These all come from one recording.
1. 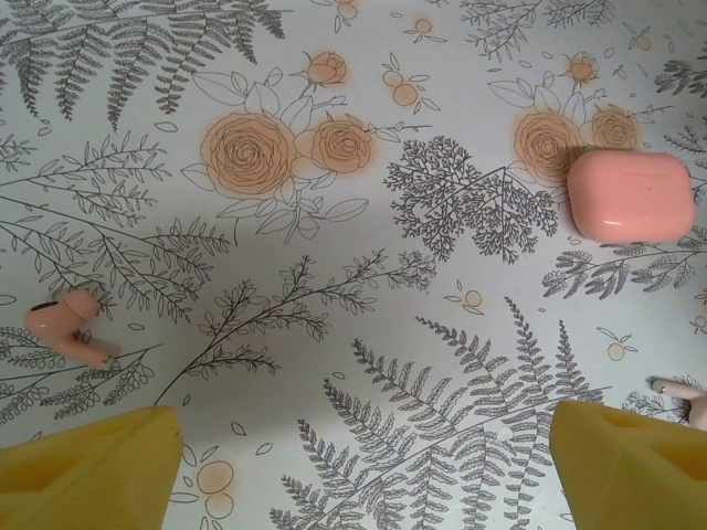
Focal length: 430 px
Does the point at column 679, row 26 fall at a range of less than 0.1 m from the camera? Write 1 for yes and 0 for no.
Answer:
0
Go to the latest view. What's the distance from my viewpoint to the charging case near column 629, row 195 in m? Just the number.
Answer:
0.194
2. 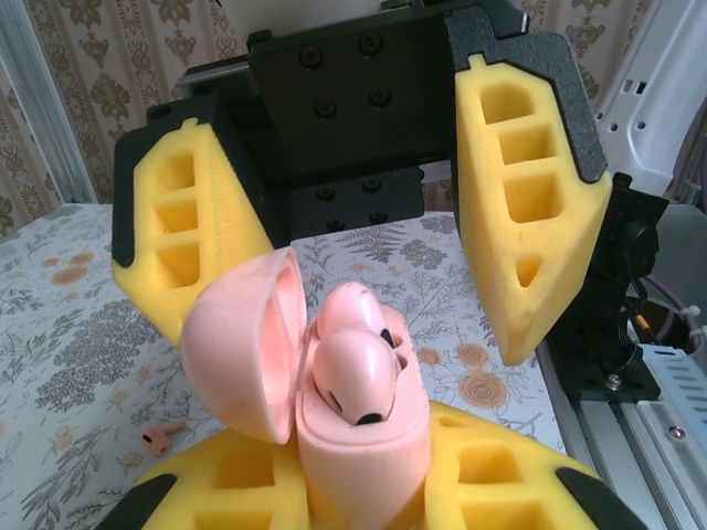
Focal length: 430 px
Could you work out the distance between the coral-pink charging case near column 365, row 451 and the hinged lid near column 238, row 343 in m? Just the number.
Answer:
0.022
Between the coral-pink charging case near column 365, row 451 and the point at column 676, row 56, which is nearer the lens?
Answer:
coral-pink charging case near column 365, row 451
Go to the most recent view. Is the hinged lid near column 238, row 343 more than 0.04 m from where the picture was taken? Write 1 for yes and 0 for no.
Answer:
1
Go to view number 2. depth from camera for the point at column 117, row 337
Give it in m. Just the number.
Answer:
0.423
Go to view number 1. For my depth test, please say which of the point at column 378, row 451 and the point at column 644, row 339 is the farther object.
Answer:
point at column 644, row 339
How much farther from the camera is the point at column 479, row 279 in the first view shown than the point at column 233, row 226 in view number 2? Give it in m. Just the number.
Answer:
0.088
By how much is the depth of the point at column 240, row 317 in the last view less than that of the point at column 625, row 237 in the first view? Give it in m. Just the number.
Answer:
0.135
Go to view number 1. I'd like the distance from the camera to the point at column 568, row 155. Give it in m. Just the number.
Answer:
0.217
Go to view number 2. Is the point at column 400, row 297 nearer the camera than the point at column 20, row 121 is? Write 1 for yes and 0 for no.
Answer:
1
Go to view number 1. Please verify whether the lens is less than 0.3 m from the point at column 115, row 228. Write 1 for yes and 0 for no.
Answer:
1
